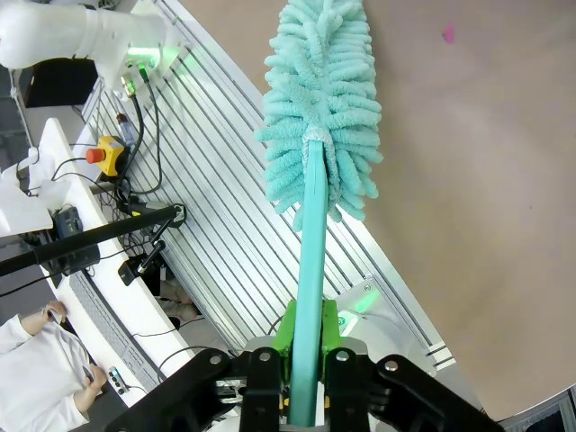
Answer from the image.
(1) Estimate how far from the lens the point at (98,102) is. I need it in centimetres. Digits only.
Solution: 70.8
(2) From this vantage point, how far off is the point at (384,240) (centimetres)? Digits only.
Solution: 38.1
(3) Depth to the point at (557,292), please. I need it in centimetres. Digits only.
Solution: 27.7
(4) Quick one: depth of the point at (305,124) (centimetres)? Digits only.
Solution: 15.6
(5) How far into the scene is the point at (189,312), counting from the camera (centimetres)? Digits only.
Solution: 76.5
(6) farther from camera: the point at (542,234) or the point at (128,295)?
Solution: point at (128,295)
